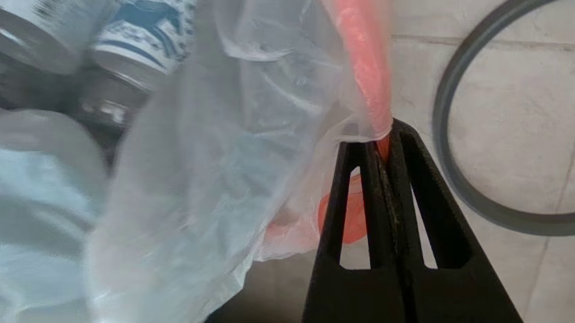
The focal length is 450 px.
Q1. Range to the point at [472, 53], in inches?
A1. 14.9

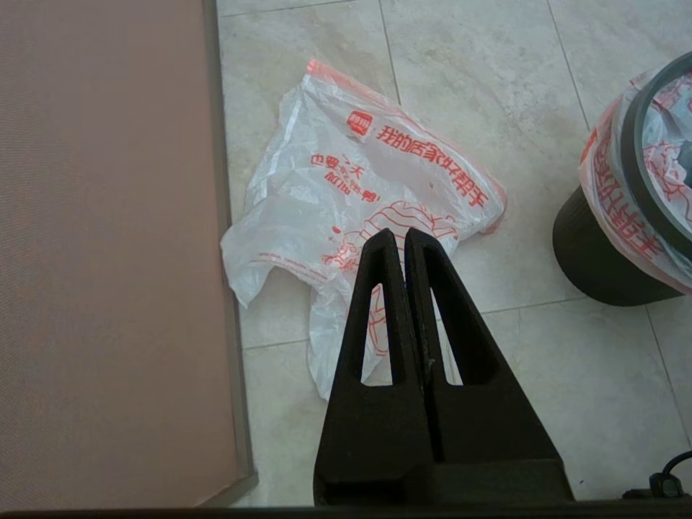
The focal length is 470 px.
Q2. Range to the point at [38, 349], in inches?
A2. 12.9

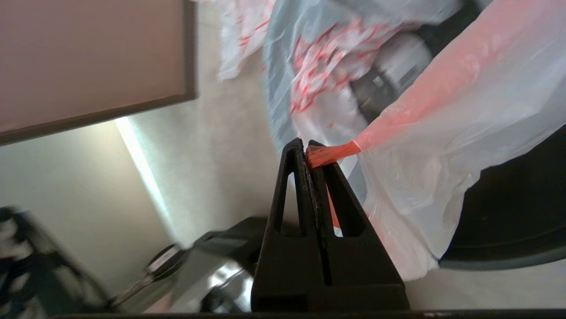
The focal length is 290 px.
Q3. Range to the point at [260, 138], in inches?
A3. 26.4

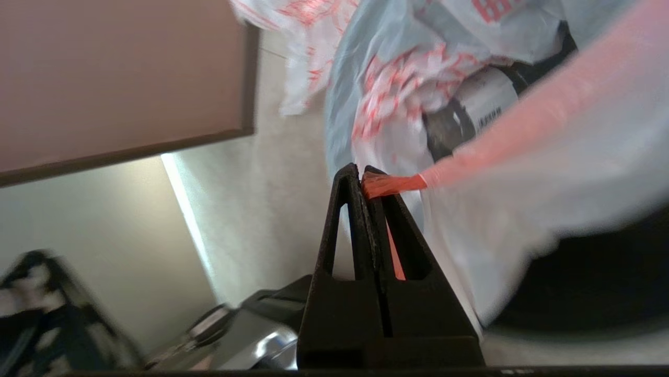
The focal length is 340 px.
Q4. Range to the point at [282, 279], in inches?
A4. 35.0

